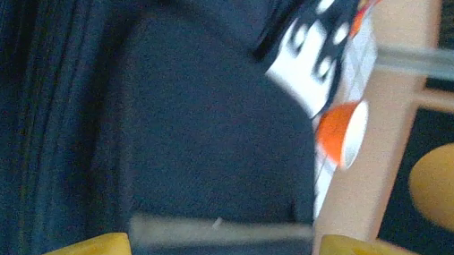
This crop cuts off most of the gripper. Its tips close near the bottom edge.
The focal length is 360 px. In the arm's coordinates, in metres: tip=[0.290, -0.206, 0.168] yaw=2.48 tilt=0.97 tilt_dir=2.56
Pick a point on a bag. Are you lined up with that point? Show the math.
Bag: at (209, 172)
Spot straight below the gripper: (53, 165)
Error right in the image ~ 0.067 m
Error up in the image ~ -0.028 m
Image right, in the arm's axes = (cos(yaw), sin(yaw)) = (cos(2.48), sin(2.48)) = (-0.789, 0.614)
Image up, in the arm's axes = (-sin(yaw), cos(yaw)) = (-0.614, -0.789)
Move = error right * image right + error up * image up = 0.067 * (-0.789, 0.614) + (-0.028) * (-0.614, -0.789) = (-0.036, 0.063) m
Goal = tip + move = (0.290, -0.206) + (-0.036, 0.063) = (0.254, -0.143) m
Distance to move = sqrt((-0.036)**2 + 0.063**2) = 0.073 m
Lined up (within 0.02 m)? 0.073 >= 0.02, so no
